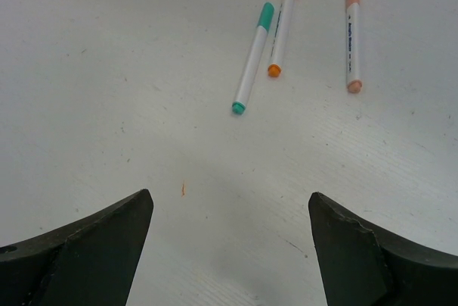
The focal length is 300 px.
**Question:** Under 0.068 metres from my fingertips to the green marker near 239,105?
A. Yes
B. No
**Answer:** B. No

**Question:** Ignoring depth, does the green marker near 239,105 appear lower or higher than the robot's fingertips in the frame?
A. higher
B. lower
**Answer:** A. higher

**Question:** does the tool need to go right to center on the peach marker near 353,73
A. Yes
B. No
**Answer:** A. Yes

